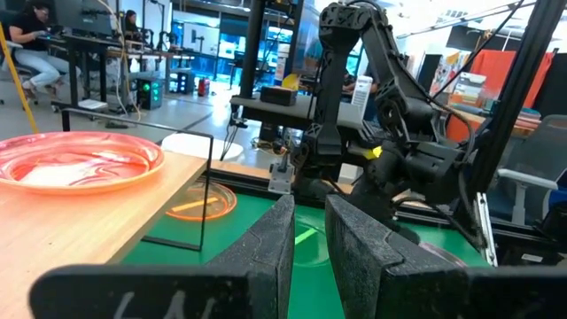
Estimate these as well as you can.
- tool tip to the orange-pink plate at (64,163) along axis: 17.4 cm
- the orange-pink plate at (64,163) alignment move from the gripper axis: Left 23.7 cm, down 4.4 cm
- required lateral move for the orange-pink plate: Left
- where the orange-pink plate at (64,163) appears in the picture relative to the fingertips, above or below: Above
